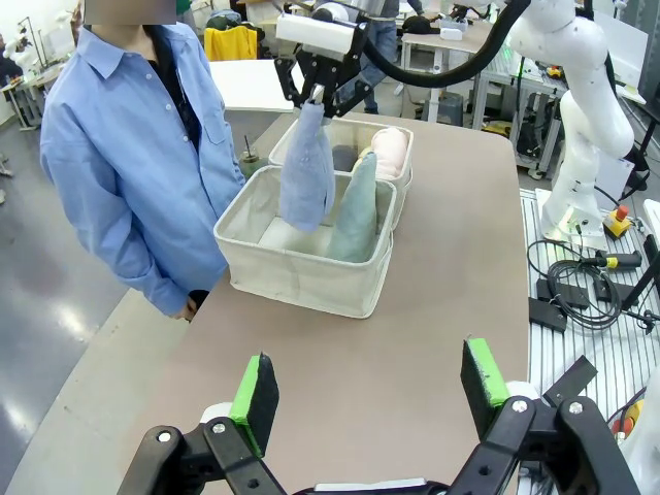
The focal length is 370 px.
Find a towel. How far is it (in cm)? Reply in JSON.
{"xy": [307, 170], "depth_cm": 48.6}
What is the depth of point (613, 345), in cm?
69.6
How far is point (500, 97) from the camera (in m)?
2.729
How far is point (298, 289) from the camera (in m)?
0.631
